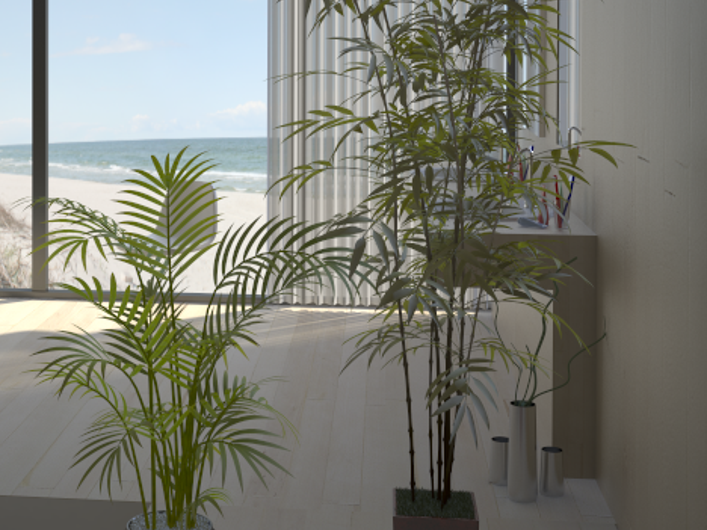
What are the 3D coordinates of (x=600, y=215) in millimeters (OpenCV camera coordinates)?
(762, -162, 4278)

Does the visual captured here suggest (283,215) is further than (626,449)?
Yes

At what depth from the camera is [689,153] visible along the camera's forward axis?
9.95 feet

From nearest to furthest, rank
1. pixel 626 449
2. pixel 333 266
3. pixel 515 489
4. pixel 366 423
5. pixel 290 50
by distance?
pixel 333 266 < pixel 626 449 < pixel 515 489 < pixel 366 423 < pixel 290 50

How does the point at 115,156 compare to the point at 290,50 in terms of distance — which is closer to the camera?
the point at 290,50

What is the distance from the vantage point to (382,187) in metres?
2.96

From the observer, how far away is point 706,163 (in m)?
2.88

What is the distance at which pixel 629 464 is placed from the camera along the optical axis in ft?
12.7

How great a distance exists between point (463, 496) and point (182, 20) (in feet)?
46.5

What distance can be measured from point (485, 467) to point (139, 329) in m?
1.56

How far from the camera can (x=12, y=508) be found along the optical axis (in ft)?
13.6

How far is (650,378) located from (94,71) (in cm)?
1420

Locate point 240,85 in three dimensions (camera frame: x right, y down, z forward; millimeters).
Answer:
(-1440, -2299, 17098)

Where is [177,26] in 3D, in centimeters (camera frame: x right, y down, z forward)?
(-225, -305, 1692)

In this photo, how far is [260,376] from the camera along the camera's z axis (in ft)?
18.4

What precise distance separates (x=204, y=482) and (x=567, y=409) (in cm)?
117

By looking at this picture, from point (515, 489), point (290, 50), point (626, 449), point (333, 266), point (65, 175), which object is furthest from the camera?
point (65, 175)

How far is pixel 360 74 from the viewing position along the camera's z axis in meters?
6.78

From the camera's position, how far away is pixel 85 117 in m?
17.0

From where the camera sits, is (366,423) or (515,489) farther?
(366,423)

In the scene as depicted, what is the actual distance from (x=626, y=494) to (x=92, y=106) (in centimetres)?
1390

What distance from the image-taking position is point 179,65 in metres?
17.0

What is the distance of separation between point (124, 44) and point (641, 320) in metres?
14.0
